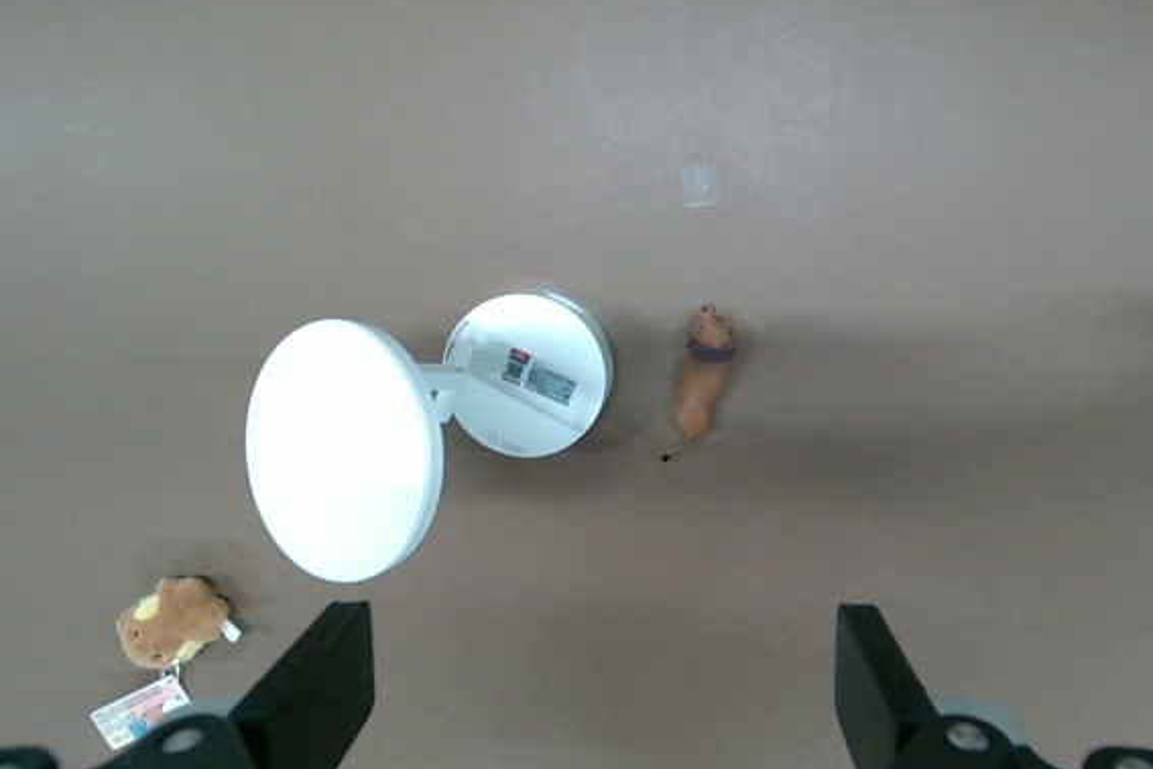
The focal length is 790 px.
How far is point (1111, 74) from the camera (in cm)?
52.0
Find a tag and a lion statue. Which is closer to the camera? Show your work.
Tag: pixel (139, 711), depth: about 65.0 cm
Lion statue: pixel (704, 389), depth: about 52.2 cm
Compare the depths: 52.2 < 65.0
Closer to the camera: lion statue
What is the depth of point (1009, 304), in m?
0.548
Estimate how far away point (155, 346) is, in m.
0.606
